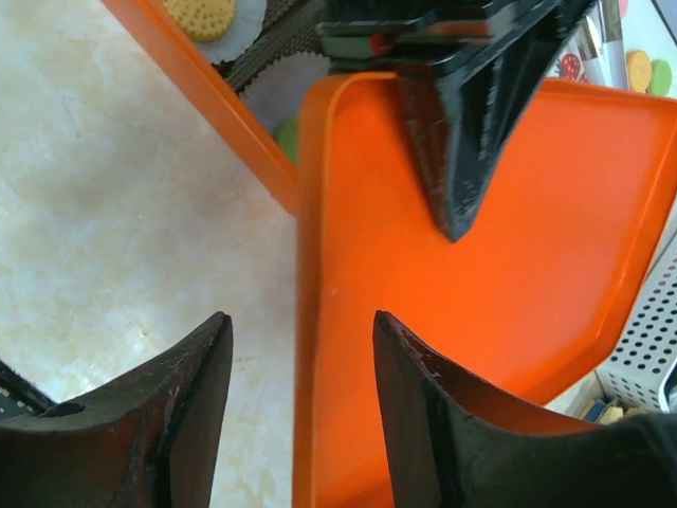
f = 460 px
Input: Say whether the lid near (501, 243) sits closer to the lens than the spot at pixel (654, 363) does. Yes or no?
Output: yes
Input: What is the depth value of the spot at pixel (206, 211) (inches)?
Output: Estimated at 12.0 inches.
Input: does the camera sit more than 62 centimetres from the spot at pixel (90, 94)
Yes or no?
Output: no
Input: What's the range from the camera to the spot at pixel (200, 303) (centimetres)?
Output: About 31.1 centimetres from the camera.
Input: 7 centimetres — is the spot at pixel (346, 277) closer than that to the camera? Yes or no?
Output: no
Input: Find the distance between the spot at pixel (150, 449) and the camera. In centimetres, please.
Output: Its depth is about 7.0 centimetres.
